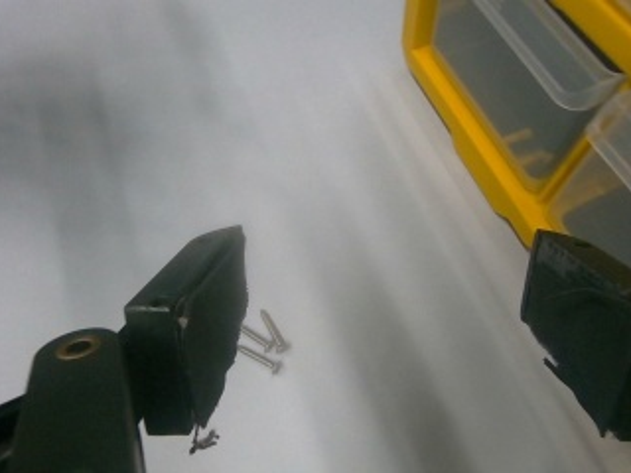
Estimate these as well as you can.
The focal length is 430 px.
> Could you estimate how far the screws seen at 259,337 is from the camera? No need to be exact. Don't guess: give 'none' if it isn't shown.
~22 cm
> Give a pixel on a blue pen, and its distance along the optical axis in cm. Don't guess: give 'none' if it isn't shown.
none
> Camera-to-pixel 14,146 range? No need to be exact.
~28 cm
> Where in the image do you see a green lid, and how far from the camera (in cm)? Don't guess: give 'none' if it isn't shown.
none
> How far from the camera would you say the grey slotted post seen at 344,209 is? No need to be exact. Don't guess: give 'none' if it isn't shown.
none
